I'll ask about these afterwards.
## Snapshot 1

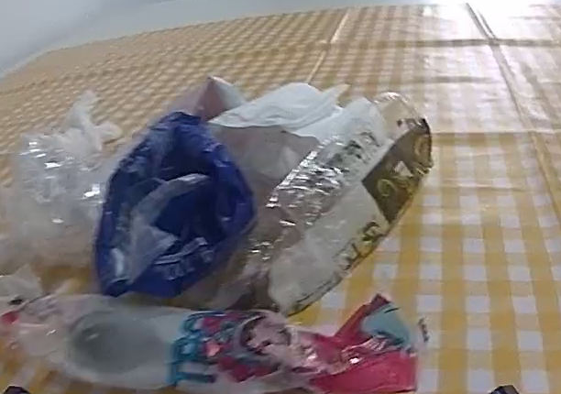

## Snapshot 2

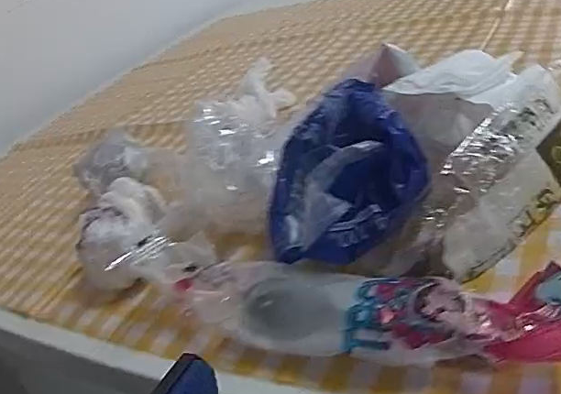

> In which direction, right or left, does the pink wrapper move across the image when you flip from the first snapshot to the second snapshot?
Right
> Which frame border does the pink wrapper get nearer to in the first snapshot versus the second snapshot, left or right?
Left
